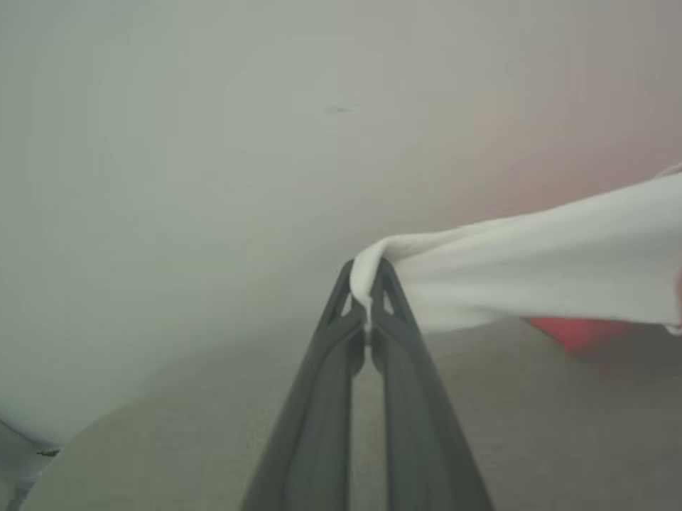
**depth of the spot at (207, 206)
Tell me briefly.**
About 37.6 centimeters.

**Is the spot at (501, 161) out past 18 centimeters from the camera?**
yep

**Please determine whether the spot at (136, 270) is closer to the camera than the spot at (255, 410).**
nope

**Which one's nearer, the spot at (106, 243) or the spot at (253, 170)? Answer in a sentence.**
The spot at (253, 170) is the nearer one.

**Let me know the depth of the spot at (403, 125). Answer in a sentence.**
I'd estimate 31.2 centimeters.

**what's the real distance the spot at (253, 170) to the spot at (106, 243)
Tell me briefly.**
19.6 centimeters

